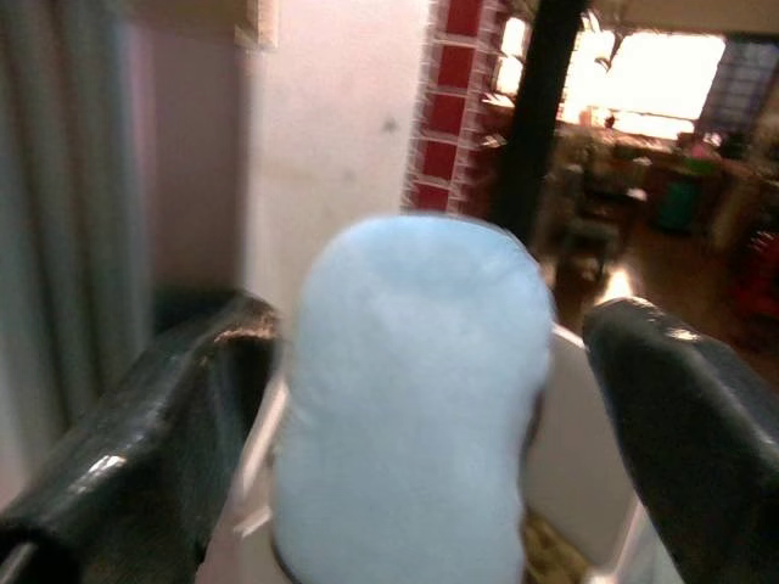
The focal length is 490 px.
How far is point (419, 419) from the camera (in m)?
0.46
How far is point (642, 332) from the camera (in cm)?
8.1
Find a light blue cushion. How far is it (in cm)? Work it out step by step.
Pixel: (414, 388)
Edge pixels: (288, 388), (531, 419)
Apparent size = √((531 - 288)² + (419 - 388)²) = 245 px
True size ≈ 24.9 cm
Distance from the camera = focal length × true size / apparent size = 490 × 24.9 / 245 = 49.8 cm
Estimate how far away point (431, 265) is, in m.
0.48
